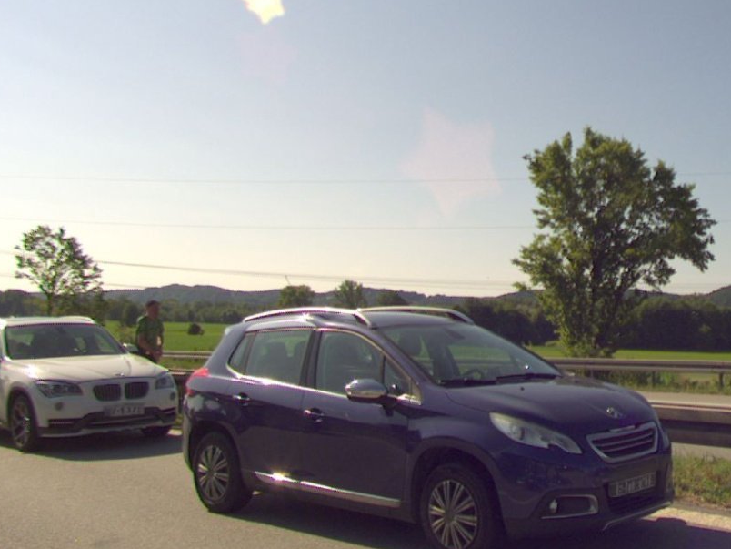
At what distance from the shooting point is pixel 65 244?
231ft

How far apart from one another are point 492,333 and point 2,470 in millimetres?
5804

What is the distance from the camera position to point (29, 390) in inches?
436

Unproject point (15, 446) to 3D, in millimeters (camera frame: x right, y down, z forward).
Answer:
(-3984, 1955, 11343)

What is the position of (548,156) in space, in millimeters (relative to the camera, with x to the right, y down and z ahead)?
(6069, -3811, 29544)

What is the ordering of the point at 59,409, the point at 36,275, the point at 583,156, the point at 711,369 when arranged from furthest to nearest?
the point at 36,275, the point at 583,156, the point at 711,369, the point at 59,409

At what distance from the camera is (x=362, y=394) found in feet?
18.8

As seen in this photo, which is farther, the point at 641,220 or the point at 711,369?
the point at 641,220

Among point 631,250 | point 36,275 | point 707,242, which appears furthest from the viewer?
point 36,275

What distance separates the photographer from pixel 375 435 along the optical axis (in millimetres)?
5792

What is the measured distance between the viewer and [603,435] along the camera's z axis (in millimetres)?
5231

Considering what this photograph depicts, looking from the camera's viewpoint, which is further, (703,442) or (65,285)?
(65,285)

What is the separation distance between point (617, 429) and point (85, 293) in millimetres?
69547

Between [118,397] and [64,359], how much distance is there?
113cm

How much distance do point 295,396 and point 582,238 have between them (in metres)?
24.7

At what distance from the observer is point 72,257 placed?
226ft

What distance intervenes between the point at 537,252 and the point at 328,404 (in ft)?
77.7

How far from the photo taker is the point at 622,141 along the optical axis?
30.6 meters

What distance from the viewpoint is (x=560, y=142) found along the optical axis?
30.2 m

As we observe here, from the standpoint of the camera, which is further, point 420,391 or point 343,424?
point 343,424

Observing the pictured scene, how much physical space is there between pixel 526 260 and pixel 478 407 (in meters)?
24.3

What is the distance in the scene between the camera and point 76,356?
12.1m

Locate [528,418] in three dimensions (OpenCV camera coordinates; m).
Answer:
(0.95, 0.80, 5.15)
